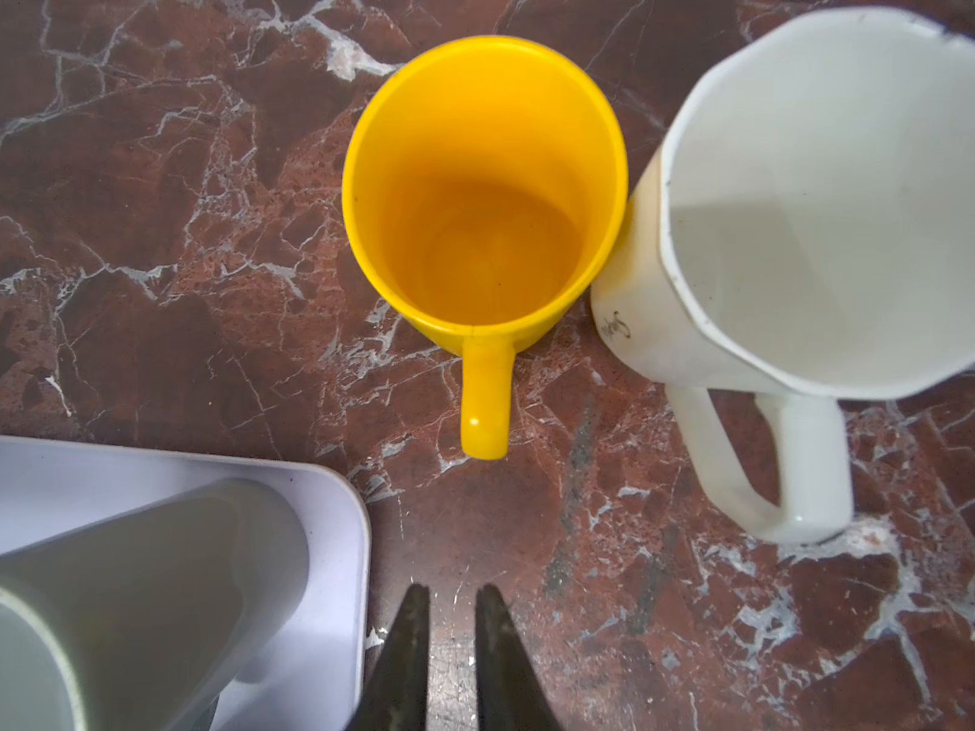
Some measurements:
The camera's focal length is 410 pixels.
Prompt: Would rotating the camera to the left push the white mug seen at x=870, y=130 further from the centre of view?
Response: yes

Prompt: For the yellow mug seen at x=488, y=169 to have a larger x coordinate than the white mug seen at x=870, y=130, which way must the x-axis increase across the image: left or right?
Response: left

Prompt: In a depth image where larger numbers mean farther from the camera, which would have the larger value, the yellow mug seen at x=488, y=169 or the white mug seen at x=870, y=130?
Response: the yellow mug

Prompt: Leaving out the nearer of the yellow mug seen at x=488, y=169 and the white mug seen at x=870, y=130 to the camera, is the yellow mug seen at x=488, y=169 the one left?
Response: yes

